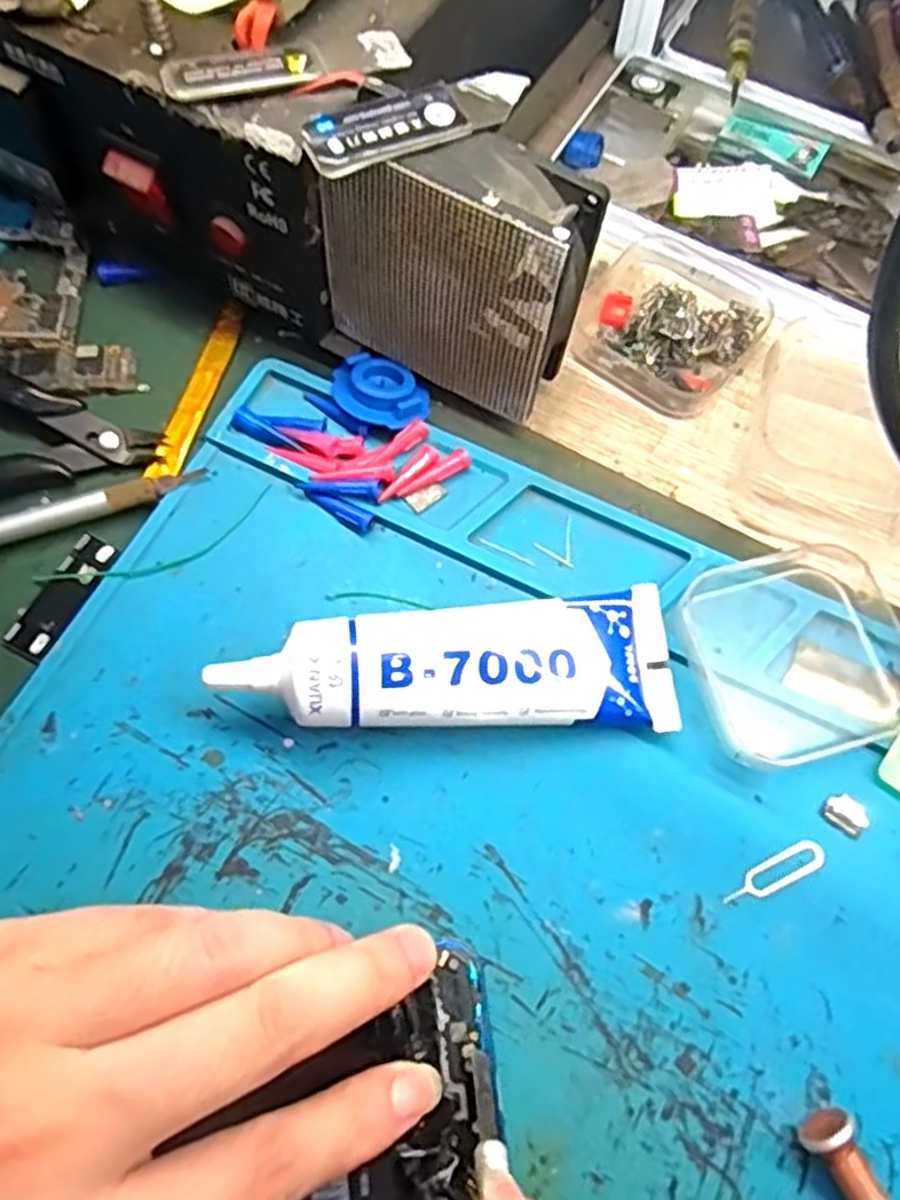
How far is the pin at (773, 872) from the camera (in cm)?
23.3
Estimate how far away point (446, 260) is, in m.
0.245
